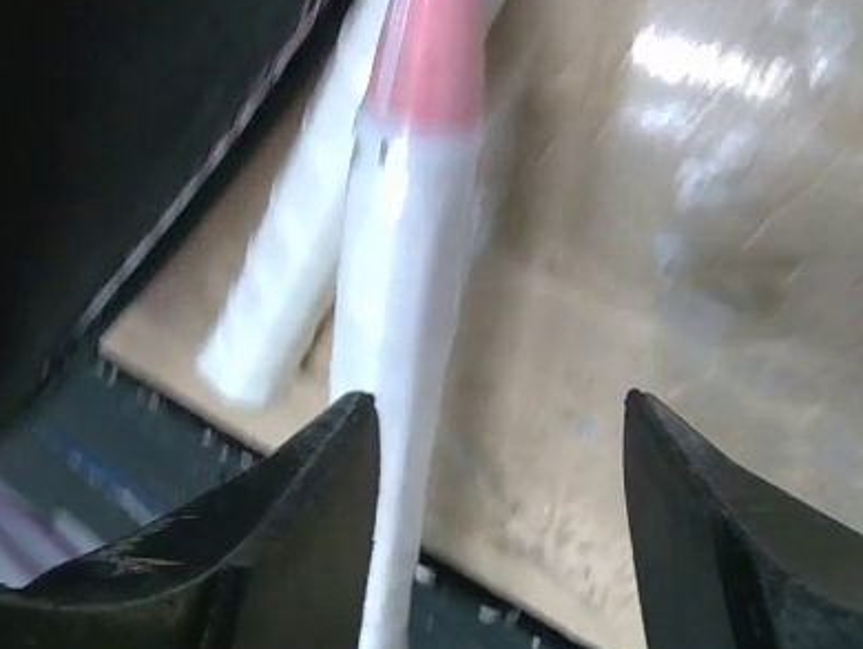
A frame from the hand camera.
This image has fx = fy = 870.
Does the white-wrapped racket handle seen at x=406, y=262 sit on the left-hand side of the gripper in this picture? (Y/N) Y
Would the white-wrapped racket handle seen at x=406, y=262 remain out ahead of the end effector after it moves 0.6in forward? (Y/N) Y
